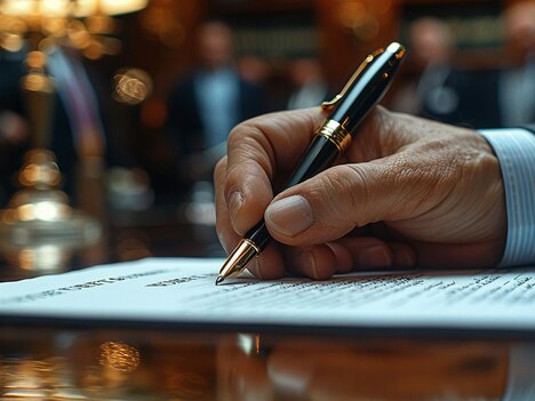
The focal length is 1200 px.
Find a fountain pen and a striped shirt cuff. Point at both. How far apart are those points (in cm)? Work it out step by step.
Fountain pen: at (328, 138), depth ~ 53.5 cm
Striped shirt cuff: at (534, 200), depth ~ 55.0 cm
Difference in the image plane ~ 9.8 cm
Depth difference = 55.0 - 53.5 = 1.5 cm
Distance = sqrt(difference in the image plane**2 + depth difference**2) = sqrt(9.8**2 + 1.5**2) = 9.9 cm
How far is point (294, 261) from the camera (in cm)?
50.9
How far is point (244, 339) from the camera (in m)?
0.385
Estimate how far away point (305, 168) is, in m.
0.527
